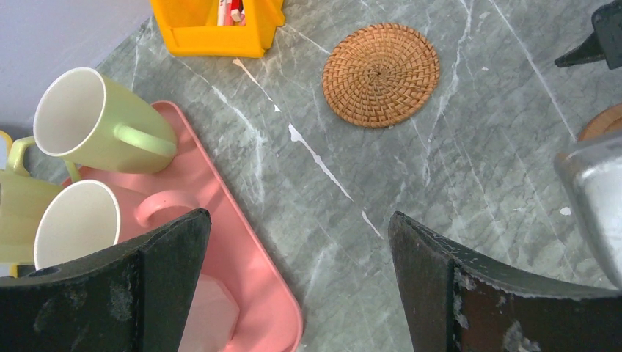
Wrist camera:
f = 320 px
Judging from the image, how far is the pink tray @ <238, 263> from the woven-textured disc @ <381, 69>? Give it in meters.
0.224
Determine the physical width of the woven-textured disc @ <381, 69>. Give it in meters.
0.106
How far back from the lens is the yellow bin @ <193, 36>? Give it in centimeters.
33.0
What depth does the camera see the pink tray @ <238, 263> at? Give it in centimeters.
29.2
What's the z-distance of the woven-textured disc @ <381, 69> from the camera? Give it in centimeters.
29.5
